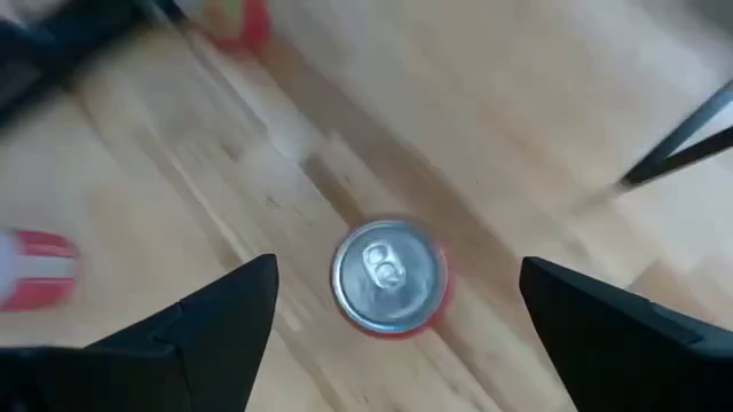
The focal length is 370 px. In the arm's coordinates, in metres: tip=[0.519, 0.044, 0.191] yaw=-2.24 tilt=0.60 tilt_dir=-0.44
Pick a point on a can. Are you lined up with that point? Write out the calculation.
Can: pixel (387, 264)
Going straight down, the gripper lands at: (419, 277)
Offset right in the image ≈ -0.016 m
Offset up in the image ≈ 0.006 m
Image right, in the arm's axes = (cos(yaw), sin(yaw)) = (cos(-2.24), sin(-2.24)) = (-0.620, -0.784)
Image up, in the arm's axes = (-sin(yaw), cos(yaw)) = (0.784, -0.620)
Move = offset right × image right + offset up × image up = -0.016 × (-0.620, -0.784) + 0.006 × (0.784, -0.620) = (0.015, 0.009) m
Goal = tip + move = (0.519, 0.044) + (0.015, 0.009) = (0.534, 0.053) m
Length of the move = √(0.015² + 0.009²) = 0.017 m
Lined up (within 0.02 m)? 0.017 < 0.02, so yes
